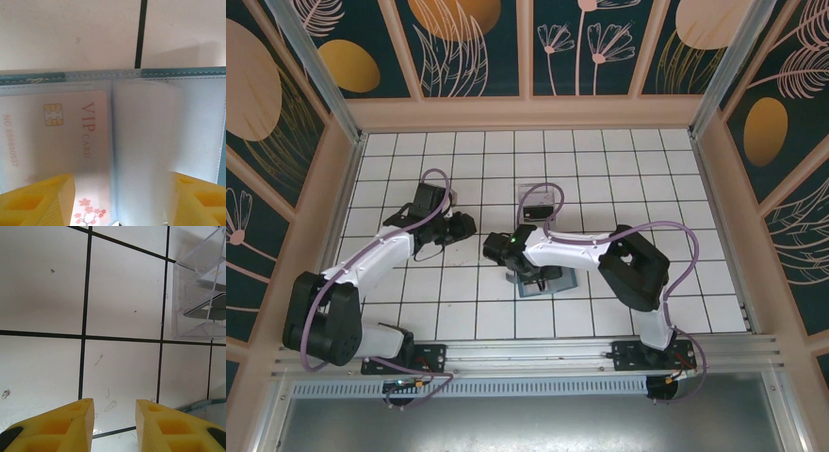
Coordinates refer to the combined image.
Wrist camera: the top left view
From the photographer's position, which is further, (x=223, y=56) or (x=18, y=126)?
(x=223, y=56)

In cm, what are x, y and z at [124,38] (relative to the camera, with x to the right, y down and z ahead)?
(0.6, -4.2, 10.5)

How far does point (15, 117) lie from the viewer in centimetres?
8.8

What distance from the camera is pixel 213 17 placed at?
0.118 m

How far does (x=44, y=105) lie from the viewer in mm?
89

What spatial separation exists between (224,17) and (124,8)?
0.229 feet

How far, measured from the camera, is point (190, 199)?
2.48 inches

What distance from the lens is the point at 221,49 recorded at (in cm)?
12.6

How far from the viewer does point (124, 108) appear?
0.315 feet

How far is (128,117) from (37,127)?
0.147 feet

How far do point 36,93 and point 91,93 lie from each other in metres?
0.026

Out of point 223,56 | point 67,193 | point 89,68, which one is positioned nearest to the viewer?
point 67,193

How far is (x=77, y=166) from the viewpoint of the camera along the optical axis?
0.325 ft

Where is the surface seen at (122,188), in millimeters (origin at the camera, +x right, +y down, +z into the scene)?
(5, 44, 108)

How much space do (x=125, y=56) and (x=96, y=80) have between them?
0.91 inches

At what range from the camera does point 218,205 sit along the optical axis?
0.224 feet

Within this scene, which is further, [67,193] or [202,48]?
[202,48]
